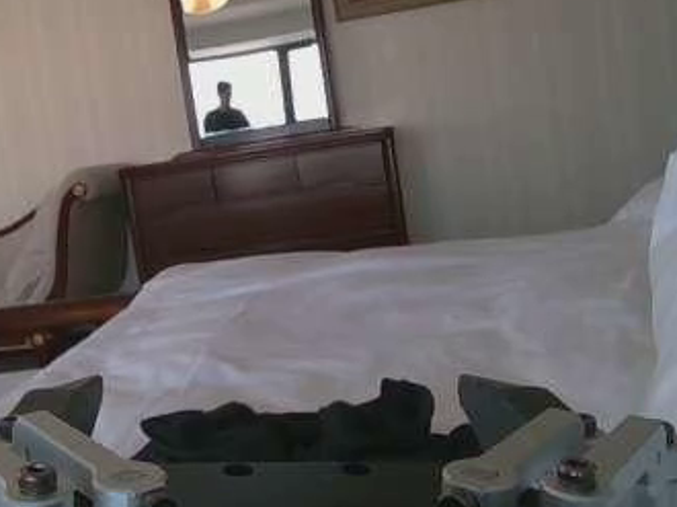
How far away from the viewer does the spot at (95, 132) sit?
3.83 m

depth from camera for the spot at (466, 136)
3.72 m

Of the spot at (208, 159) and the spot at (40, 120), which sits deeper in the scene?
the spot at (40, 120)

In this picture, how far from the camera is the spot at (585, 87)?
3.65 m

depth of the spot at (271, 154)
3.30 m

